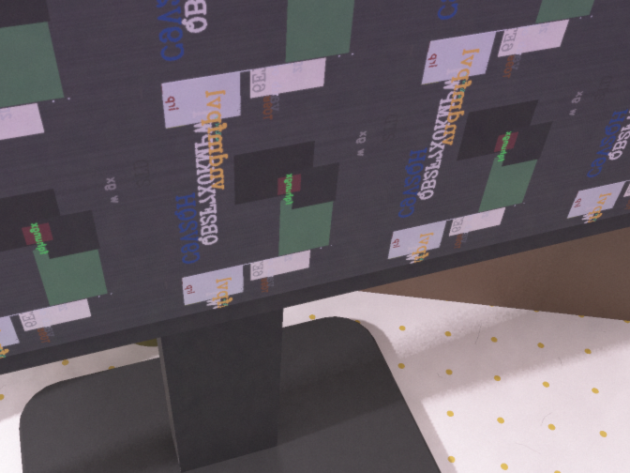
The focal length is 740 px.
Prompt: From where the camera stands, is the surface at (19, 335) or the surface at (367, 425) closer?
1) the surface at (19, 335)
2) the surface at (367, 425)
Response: 1)

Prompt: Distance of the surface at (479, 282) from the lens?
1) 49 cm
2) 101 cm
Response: 1)

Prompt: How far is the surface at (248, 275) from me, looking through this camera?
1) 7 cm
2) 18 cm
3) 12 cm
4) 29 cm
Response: 4)

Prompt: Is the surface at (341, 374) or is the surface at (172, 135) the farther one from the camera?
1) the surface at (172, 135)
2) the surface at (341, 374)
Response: 2)

